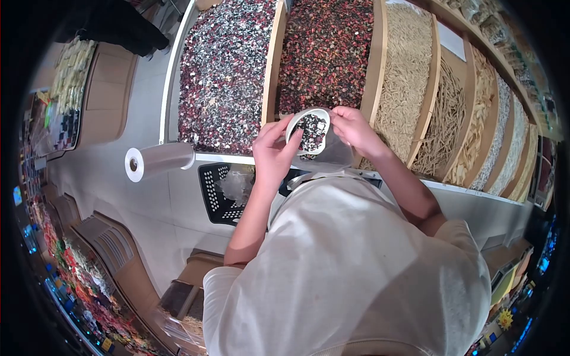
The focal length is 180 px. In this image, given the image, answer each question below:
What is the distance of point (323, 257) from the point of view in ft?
0.80

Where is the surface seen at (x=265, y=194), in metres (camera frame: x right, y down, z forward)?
(-0.052, 0.015, 0.353)

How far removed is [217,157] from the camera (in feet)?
1.90

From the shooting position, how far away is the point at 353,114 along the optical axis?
0.35m

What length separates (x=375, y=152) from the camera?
1.114 feet

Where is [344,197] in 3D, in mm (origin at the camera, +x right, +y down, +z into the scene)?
(97, 22, 323)

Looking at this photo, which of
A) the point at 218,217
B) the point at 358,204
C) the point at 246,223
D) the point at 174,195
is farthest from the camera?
the point at 174,195

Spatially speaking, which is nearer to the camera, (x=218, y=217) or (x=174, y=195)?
(x=218, y=217)

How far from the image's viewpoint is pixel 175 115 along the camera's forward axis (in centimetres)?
60.4

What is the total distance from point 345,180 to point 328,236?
13.7 centimetres

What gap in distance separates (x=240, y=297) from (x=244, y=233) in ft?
0.56

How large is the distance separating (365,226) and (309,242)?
9.2 centimetres

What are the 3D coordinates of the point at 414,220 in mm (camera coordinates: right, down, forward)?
(276, 78, 337)

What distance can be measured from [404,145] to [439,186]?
0.27 meters

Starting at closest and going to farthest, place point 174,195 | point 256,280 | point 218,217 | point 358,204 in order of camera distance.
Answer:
point 256,280 < point 358,204 < point 218,217 < point 174,195

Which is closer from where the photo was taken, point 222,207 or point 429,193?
point 429,193

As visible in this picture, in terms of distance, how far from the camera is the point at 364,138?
341mm

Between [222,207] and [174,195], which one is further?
[174,195]

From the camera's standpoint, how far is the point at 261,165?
13.19 inches

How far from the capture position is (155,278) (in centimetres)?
176.7

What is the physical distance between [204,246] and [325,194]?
1.67m

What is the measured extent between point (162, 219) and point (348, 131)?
1.97m

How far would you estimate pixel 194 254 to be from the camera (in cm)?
172.0
